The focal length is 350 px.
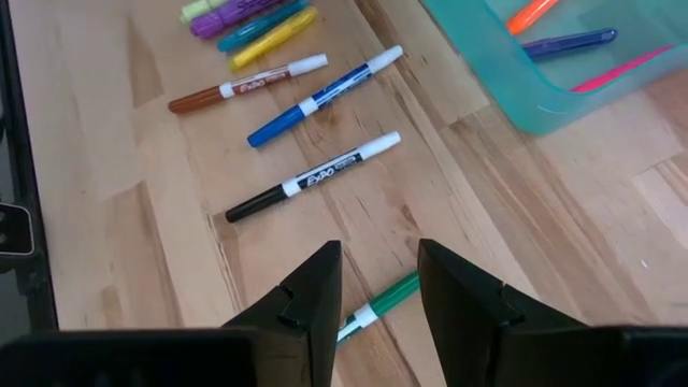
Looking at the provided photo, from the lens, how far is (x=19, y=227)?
10.30 inches

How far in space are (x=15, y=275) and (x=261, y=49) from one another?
0.264 metres

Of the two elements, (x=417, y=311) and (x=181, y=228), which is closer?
(x=417, y=311)

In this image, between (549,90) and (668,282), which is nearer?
(549,90)

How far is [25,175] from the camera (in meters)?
0.298

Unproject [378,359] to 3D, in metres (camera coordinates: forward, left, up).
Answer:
(0.215, -0.018, -0.102)

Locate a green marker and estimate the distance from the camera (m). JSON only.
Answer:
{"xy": [383, 303], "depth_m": 0.215}

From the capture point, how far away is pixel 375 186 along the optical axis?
24.5 centimetres

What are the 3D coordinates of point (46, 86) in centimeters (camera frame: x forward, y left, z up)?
(32.5, 28.6, 10.1)

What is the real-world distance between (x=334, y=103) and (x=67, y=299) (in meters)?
0.252

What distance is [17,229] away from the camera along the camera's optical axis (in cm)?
25.9

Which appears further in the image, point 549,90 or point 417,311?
point 417,311

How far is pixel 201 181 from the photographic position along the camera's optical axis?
0.886 feet

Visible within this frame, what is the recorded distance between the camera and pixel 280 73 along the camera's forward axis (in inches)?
10.83

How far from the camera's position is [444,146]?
24.5 centimetres

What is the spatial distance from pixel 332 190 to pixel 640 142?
0.204 m

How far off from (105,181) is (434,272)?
299 millimetres

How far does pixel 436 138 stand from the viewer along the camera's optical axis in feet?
0.812
